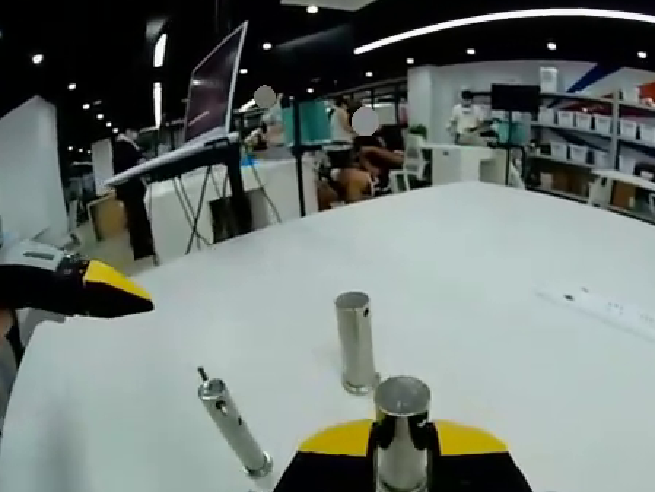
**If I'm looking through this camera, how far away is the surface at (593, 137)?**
3.181 metres

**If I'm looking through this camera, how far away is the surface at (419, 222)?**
0.514 metres

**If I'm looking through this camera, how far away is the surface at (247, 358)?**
0.228 metres

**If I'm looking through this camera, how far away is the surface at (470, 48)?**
4.412 metres

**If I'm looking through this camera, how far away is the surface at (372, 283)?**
0.320 metres

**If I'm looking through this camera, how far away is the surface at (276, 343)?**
0.242 metres

